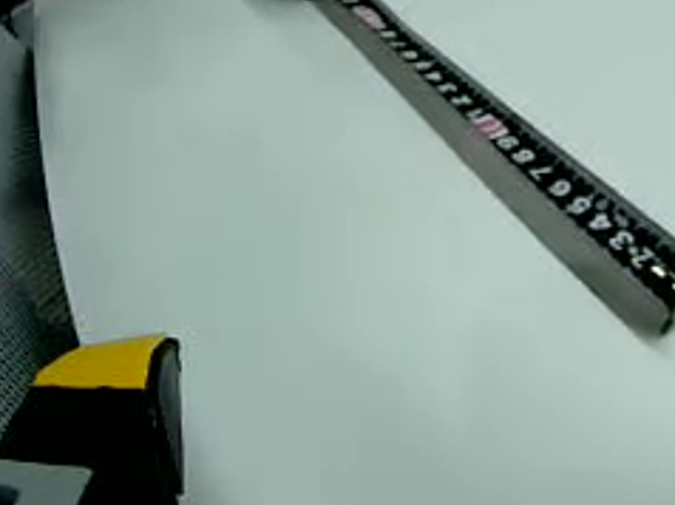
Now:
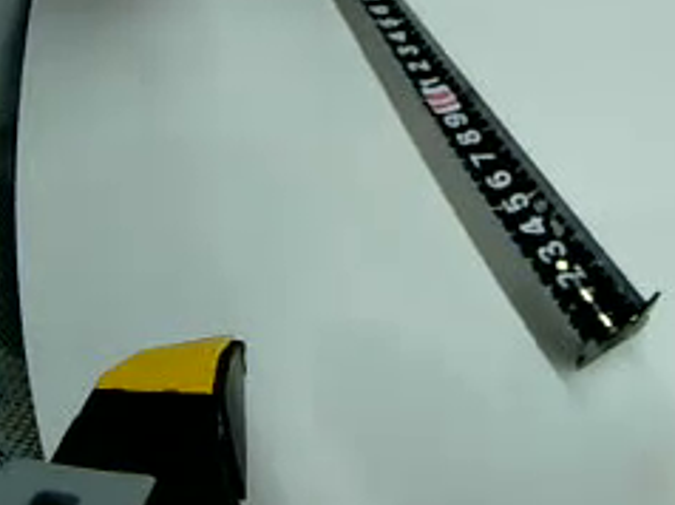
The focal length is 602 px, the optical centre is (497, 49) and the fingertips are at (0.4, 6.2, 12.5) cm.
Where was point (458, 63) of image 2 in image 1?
[496, 94]
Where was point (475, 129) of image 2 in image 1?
[527, 148]
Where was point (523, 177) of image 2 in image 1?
[581, 183]
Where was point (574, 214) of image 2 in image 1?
[633, 206]
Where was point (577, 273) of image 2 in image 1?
[646, 255]
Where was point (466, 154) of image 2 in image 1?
[526, 170]
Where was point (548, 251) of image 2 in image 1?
[618, 240]
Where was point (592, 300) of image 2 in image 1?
[664, 274]
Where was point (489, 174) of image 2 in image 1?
[550, 185]
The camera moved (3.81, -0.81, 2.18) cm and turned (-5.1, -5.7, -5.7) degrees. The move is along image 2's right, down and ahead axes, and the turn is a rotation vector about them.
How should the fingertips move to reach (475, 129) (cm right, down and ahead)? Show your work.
Match in image 1: (527, 148)
Lens distortion: small
Corrected for the turn = (527, 148) rotated by (5.1, 5.7, 5.7) degrees = (579, 100)
Shift in x = 579 - 475 = 104 px
Pixels from centre = 579 - 497 = 82 px
Depth = (focal length * move right - pixels from centre * move ahead) / shift = (602 * 3.81 - 82 * 2.18) / 104 = (2293.62 - 178.76) / 104 = 2114.86 / 104 = 20.3 cm
Right of the camera = (x - centre x) * depth / focal length = (475 - 497) * 20.3 / 602 = -0.7 cm
Down from the camera = (y - centre y) * depth / focal length = (129 - 49) * 20.3 / 602 = 2.7 cm
From the fingertips = (right, down, depth) - fingertips = (-0.7, 2.7, 20.3) - (0.4, 6.2, 12.5) = (-1.1, -3.5, 7.8) cm
Is that point where the fingertips would close? no
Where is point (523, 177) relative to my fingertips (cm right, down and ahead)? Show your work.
Match in image 1: (581, 183)
Lens distortion: small
Corrected for the turn = (581, 183) rotated by (5.1, 5.7, 5.7) degrees = (630, 140)
Shift in x = 630 - 523 = 107 px
Pixels from centre = 630 - 497 = 133 px
Depth = (focal length * move right - pixels from centre * move ahead) / shift = (602 * 3.81 - 133 * 2.18) / 107 = (2293.62 - 289.94) / 107 = 2003.68 / 107 = 18.7 cm
Right of the camera = (x - centre x) * depth / focal length = (523 - 497) * 18.7 / 602 = 0.8 cm
Down from the camera = (y - centre y) * depth / focal length = (177 - 49) * 18.7 / 602 = 4.0 cm
From the fingertips = (right, down, depth) - fingertips = (0.8, 4.0, 18.7) - (0.4, 6.2, 12.5) = (0.4, -2.2, 6.2) cm
Is that point where the fingertips would close? no
